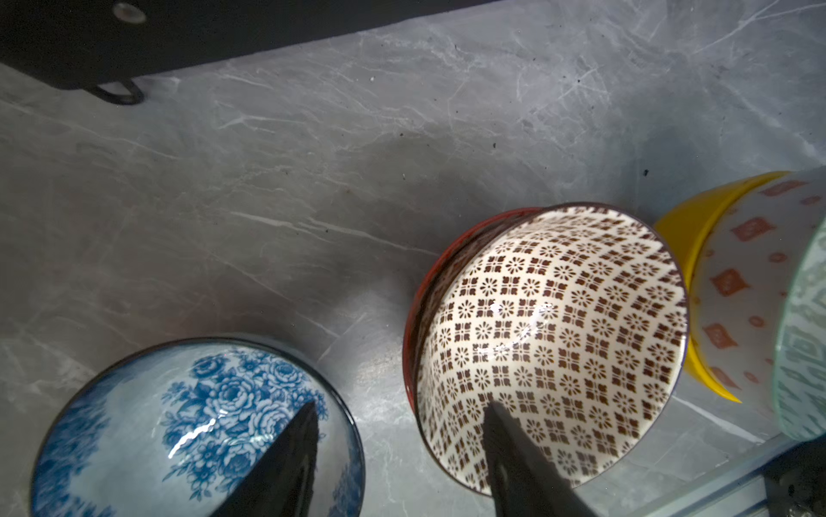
In the photo, the orange-and-white diamond-print bowl at <737, 291> is found to the right of the gripper.
To line up with the blue-and-white floral bowl at <156, 425>, the gripper must shift left.
Measured along the approach axis, the fingertips are short of the plain yellow bowl at <688, 233> by 70 millimetres.
Centering the claw on the plain yellow bowl at <688, 233> means moving it 144 millimetres to the right and 31 millimetres up.
Pointing the TCP at the orange-and-white diamond-print bowl at <737, 291> means moving it in the image up.
Along the tool axis, the orange-and-white diamond-print bowl at <737, 291> sits beyond the tool tip by 36 millimetres.
